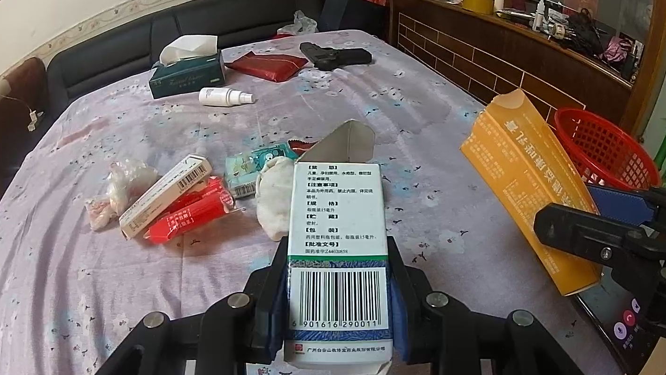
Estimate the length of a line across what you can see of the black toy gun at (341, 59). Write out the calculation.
Physical size ≈ 13.3 cm
Opposite edges: (304, 55), (371, 63)
Size in pixels = sqrt((371 - 304)^2 + (63 - 55)^2) = 67 px
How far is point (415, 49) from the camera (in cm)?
113.7
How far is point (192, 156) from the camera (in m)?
0.27
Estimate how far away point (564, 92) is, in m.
0.55
